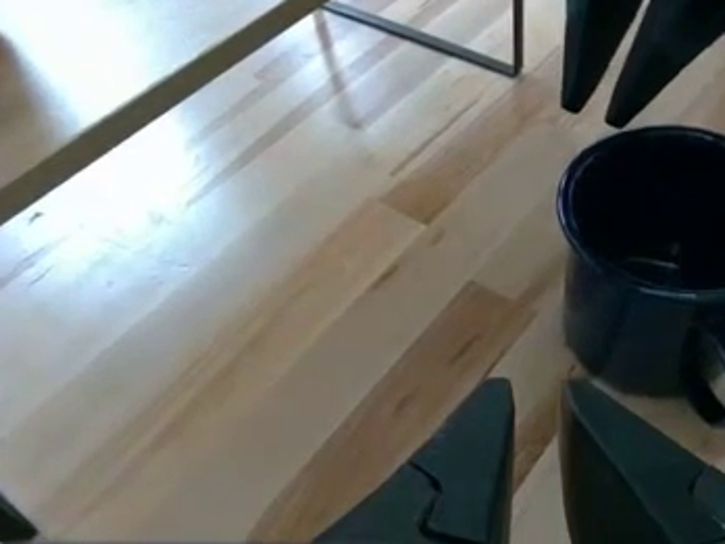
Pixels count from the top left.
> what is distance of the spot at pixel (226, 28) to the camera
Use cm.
29.7 cm.
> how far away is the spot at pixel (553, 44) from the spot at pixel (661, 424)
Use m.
0.324 m.
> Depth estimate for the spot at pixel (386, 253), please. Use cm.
40.3 cm.
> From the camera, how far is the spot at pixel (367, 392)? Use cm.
34.6 cm.
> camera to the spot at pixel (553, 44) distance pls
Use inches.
20.1 in.
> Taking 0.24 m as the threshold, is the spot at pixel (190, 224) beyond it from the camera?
Yes.
